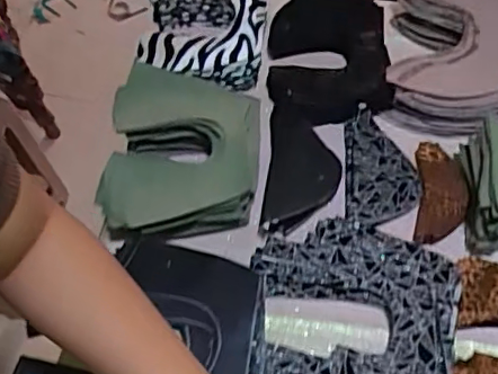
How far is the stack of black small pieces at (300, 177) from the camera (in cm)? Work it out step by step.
Opposite edges: (283, 108), (270, 232)
Physical span ≈ 12.5 cm
Span in pixels = sqrt((283 - 270)^2 + (232 - 108)^2) = 125 px
Focal length ≈ 650 px
Depth = focal length * physical span / span in pixels = 650 * 12.5 / 125 = 65.0 cm
